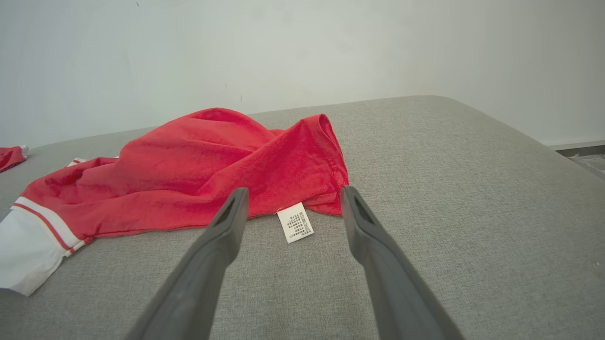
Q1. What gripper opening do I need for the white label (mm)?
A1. 25

